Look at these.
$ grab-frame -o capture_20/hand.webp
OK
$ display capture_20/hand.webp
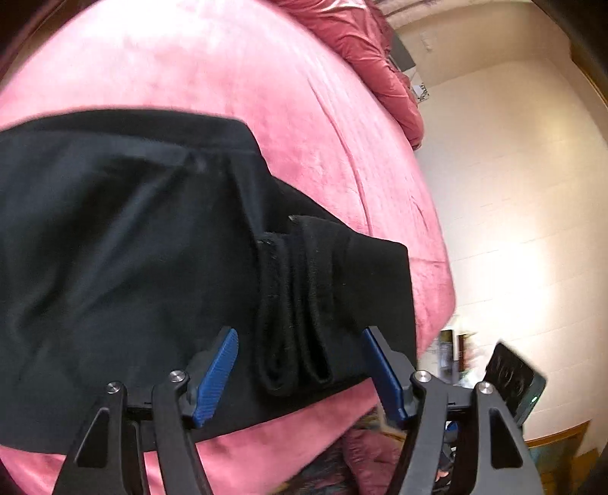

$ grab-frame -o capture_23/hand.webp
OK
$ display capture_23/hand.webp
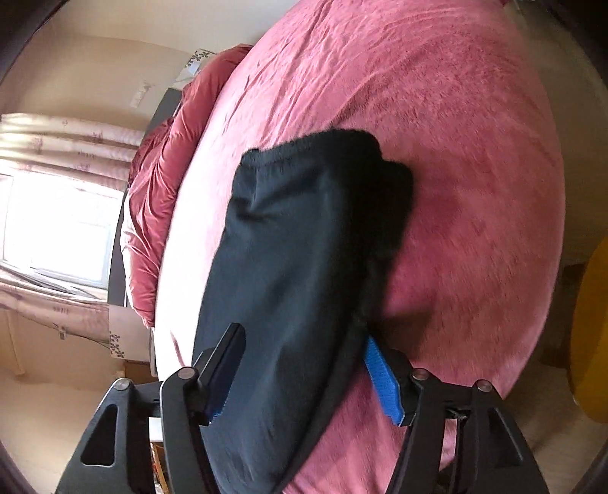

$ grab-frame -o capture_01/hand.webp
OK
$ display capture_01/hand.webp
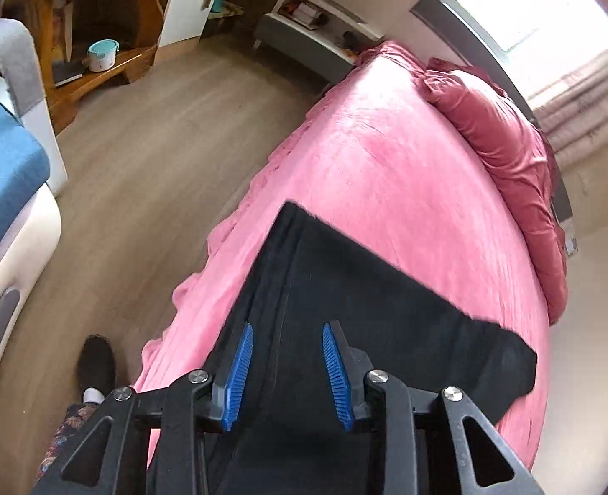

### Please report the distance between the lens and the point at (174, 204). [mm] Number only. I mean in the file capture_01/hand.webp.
628

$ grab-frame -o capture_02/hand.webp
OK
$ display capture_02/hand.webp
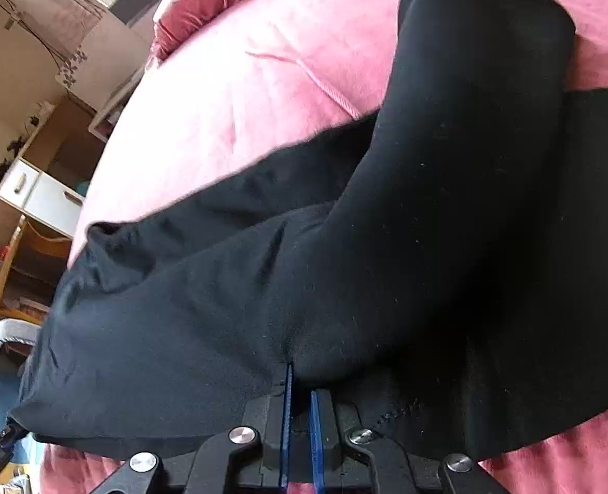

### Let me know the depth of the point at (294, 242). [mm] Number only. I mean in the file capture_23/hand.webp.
141

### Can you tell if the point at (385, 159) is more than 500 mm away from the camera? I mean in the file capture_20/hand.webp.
yes

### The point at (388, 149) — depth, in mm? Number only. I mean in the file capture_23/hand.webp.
114

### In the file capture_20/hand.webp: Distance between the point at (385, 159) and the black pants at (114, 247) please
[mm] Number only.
708

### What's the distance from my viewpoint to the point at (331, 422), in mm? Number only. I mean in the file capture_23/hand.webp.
113

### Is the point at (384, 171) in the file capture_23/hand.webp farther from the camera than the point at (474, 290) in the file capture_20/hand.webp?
no

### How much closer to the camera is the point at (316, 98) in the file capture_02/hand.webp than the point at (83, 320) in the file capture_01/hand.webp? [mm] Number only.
171

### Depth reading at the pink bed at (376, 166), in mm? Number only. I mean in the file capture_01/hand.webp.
323

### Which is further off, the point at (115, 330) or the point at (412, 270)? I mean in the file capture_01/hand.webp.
point at (115, 330)

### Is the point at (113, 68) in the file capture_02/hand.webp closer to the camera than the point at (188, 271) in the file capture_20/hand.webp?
no

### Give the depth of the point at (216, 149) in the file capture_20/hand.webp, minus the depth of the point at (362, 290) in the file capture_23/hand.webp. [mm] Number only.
77

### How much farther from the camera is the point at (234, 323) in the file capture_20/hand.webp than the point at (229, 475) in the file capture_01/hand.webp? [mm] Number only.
69

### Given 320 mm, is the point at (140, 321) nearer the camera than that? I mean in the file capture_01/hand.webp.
no

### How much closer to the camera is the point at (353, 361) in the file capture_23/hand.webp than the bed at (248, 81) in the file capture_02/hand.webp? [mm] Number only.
234

